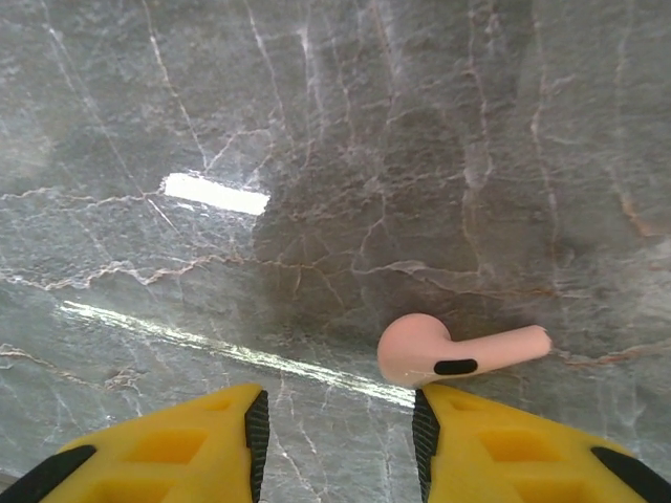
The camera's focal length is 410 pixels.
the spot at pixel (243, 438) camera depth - 0.07 meters.
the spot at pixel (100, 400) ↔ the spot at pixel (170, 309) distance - 0.05 meters.
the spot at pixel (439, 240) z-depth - 0.08 meters.
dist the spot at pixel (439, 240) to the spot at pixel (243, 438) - 0.05 meters.
